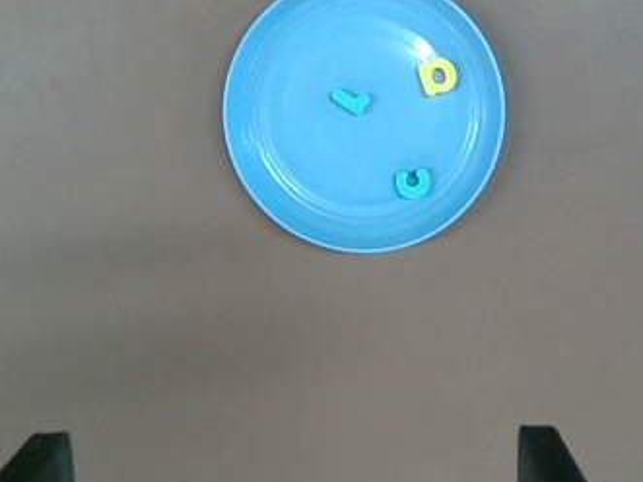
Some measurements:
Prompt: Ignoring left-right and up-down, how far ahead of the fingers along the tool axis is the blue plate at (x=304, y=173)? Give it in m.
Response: 0.389

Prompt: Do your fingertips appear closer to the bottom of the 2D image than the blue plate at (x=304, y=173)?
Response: yes

